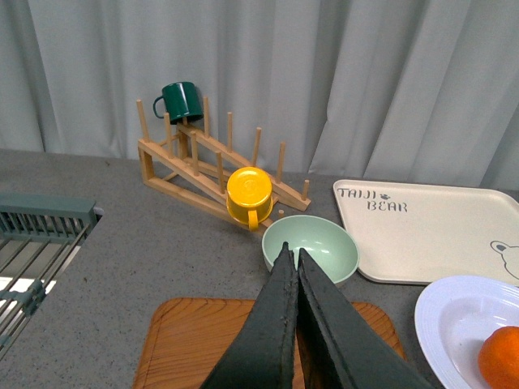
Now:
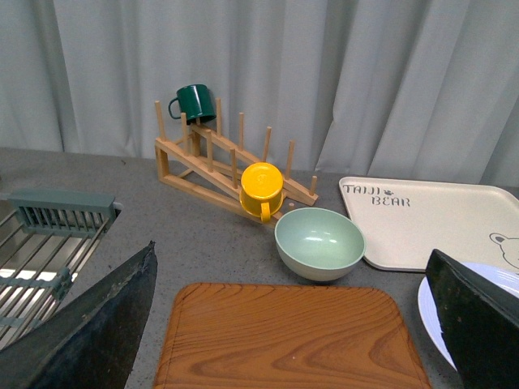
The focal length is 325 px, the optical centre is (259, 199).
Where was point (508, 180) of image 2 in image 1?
[509, 183]
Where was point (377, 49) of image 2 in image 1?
[374, 45]
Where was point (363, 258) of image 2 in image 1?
[357, 269]
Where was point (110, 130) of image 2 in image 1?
[93, 129]
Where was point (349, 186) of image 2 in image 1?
[343, 190]
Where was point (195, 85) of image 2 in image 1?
[182, 83]
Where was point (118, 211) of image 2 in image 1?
[99, 216]
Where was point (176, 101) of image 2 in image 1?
[161, 100]
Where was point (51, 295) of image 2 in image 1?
[21, 310]
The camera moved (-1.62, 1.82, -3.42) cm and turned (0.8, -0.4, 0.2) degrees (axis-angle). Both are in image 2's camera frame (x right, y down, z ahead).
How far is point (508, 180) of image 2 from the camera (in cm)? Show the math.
In image 1: (509, 183)
Lens distortion: small
Without the rotation = (509, 183) rotated by (-0.8, 0.4, -0.2) degrees = (512, 187)
Parallax in y = 187 − 180 = 7 px, too small to triangulate
Estimated depth ≈ 77.9 cm
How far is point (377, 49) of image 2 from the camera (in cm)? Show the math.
In image 1: (374, 45)
Lens distortion: small
Without the rotation = (374, 45) rotated by (-0.8, 0.4, -0.2) degrees = (375, 50)
Parallax in x = 375 − 377 = -2 px, too small to triangulate
Estimated depth ≈ 61.6 cm
